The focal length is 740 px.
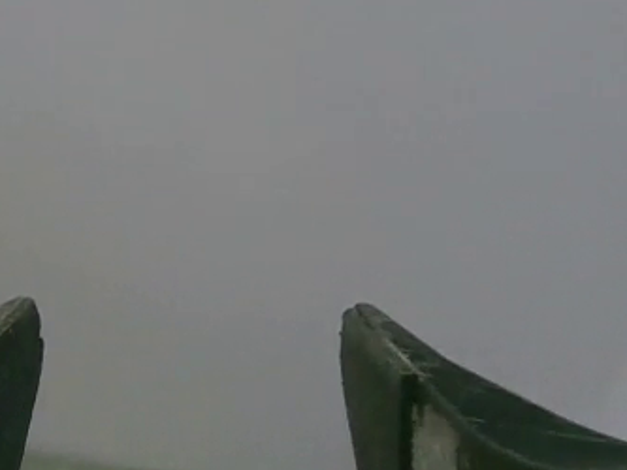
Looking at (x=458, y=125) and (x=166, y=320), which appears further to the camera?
(x=166, y=320)

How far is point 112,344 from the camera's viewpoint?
2.536ft

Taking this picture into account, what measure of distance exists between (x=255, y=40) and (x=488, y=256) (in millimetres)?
298

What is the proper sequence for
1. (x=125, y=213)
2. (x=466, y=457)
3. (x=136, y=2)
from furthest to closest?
(x=125, y=213)
(x=136, y=2)
(x=466, y=457)

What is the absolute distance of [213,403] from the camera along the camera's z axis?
2.698 ft

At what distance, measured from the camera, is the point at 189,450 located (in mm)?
867

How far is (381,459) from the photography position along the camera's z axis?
11.7cm

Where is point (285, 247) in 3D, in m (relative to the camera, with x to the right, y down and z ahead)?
(-0.028, 0.011, 0.705)

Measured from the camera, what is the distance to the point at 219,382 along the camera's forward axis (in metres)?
0.805

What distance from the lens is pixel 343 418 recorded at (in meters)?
0.836

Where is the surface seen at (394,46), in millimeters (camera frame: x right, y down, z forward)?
(63, -150, 598)

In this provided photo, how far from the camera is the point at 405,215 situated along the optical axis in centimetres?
68.7

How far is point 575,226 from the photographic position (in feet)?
2.280

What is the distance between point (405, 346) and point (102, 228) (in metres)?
0.613

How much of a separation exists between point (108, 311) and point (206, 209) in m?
0.166

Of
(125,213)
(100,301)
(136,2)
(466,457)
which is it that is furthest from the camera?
(100,301)

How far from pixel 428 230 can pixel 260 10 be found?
9.97 inches

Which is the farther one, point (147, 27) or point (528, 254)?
point (528, 254)

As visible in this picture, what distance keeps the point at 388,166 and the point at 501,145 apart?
0.095 m

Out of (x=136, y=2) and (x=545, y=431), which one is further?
(x=136, y=2)

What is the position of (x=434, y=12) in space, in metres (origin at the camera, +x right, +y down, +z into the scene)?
(0.092, -0.173, 0.585)

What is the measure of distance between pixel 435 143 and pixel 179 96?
22.1 cm

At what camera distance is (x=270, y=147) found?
2.118 ft
